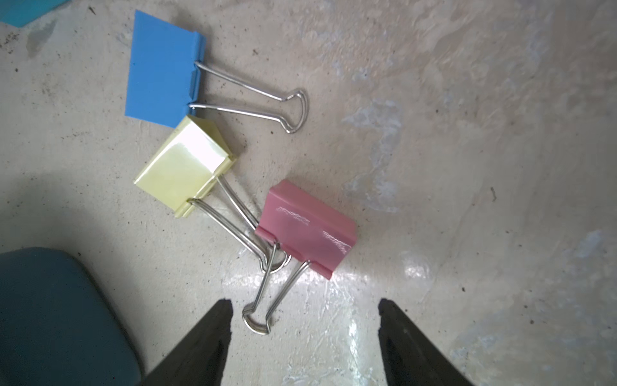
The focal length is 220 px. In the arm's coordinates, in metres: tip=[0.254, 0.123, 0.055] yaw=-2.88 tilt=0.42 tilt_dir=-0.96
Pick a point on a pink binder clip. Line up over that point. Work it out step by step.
Pink binder clip: pixel (305, 228)
Where the gripper would land: (316, 270)
Error right in the picture ≈ -0.004 m
Error up in the picture ≈ 0.030 m
Picture right, in the arm's axes = (cos(yaw), sin(yaw)) = (cos(-2.88), sin(-2.88)) = (-0.966, -0.259)
Picture up, in the arm's axes = (-sin(yaw), cos(yaw)) = (0.259, -0.966)
Move = error right × picture right + error up × picture up = -0.004 × (-0.966, -0.259) + 0.030 × (0.259, -0.966) = (0.012, -0.028) m
New position = tip + move = (0.254, 0.123) + (0.012, -0.028) = (0.266, 0.095) m
Distance to move = √(0.012² + (-0.028)²) = 0.030 m
Already lined up (within 0.02 m)? 0.030 ≥ 0.02, so no
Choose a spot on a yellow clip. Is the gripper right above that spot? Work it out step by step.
Yellow clip: pixel (193, 157)
Where the gripper would land: (316, 270)
Error right in the picture ≈ -0.068 m
Error up in the picture ≈ 0.067 m
Picture right, in the arm's axes = (cos(yaw), sin(yaw)) = (cos(-2.88), sin(-2.88)) = (-0.966, -0.259)
Picture up, in the arm's axes = (-sin(yaw), cos(yaw)) = (0.259, -0.966)
Move = error right × picture right + error up × picture up = -0.068 × (-0.966, -0.259) + 0.067 × (0.259, -0.966) = (0.083, -0.047) m
New position = tip + move = (0.254, 0.123) + (0.083, -0.047) = (0.337, 0.076) m
Distance to move = √(0.083² + (-0.047)²) = 0.095 m
Lined up (within 0.02 m)? 0.095 ≥ 0.02, so no
